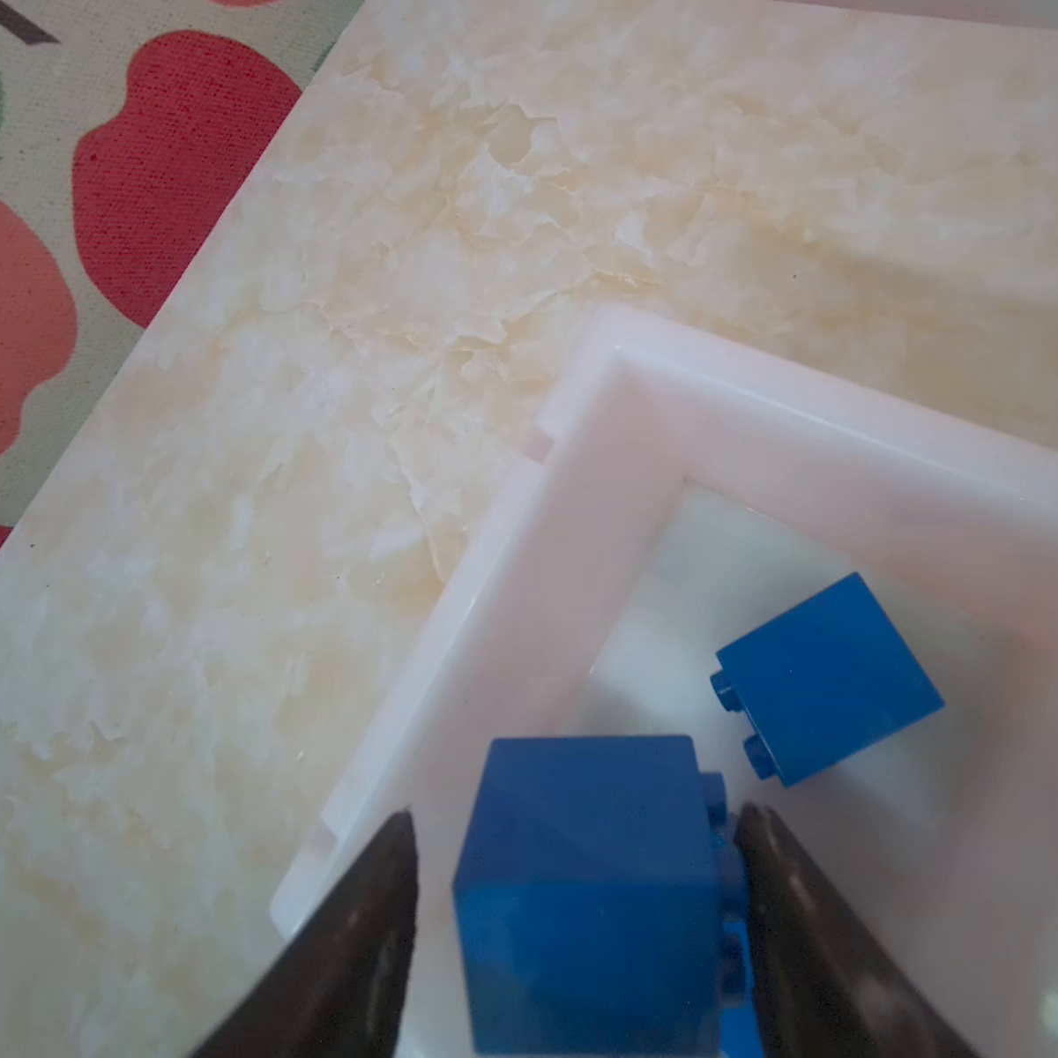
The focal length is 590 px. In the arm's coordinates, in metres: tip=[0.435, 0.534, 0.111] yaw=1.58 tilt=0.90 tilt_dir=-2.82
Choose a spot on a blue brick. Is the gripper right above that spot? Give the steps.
Blue brick: at (593, 906)
Going straight down, the gripper lands at: (568, 843)
Error right in the picture ≈ 0.010 m
Error up in the picture ≈ -0.005 m
Picture right, in the arm's axes = (cos(yaw), sin(yaw)) = (cos(1.58), sin(1.58)) = (-0.009, 1.000)
Picture up, in the arm's axes = (-sin(yaw), cos(yaw)) = (-1.000, -0.009)
Move = error right × picture right + error up × picture up = 0.010 × (-0.009, 1.000) + (-0.005) × (-1.000, -0.009) = (0.005, 0.010) m
Goal = tip + move = (0.435, 0.534) + (0.005, 0.010) = (0.440, 0.544) m
Length of the move = √(0.005² + 0.010²) = 0.011 m
Lined up (within 0.02 m)? 0.011 < 0.02, so yes
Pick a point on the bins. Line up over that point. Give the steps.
Bins: at (637, 384)
Going straight down, the gripper lands at: (568, 843)
Error right in the picture ≈ 0.011 m
Error up in the picture ≈ 0.087 m
Picture right, in the arm's axes = (cos(yaw), sin(yaw)) = (cos(1.58), sin(1.58)) = (-0.009, 1.000)
Picture up, in the arm's axes = (-sin(yaw), cos(yaw)) = (-1.000, -0.009)
Move = error right × picture right + error up × picture up = 0.011 × (-0.009, 1.000) + 0.087 × (-1.000, -0.009) = (-0.087, 0.010) m
Goal = tip + move = (0.435, 0.534) + (-0.087, 0.010) = (0.348, 0.544) m
Length of the move = √((-0.087)² + 0.010²) = 0.088 m
Already lined up (within 0.02 m)? 0.088 ≥ 0.02, so no
